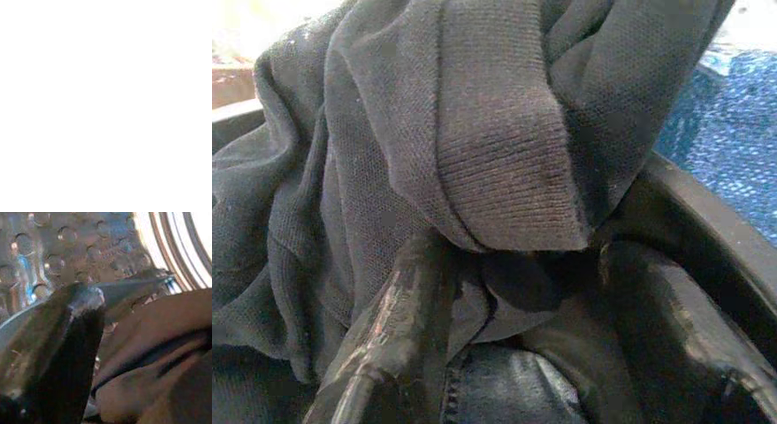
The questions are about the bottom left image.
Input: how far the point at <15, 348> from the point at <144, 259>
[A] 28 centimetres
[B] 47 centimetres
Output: B
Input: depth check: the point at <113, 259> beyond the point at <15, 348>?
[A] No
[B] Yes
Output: B
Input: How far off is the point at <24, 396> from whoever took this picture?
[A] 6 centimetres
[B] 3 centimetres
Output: A
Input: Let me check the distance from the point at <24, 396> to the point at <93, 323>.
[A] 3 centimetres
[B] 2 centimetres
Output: A
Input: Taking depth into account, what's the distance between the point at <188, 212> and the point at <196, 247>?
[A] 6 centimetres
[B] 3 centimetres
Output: A
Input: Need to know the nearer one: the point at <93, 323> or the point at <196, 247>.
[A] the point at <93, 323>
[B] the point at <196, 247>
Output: A
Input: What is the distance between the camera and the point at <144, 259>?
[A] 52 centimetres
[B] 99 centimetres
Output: A
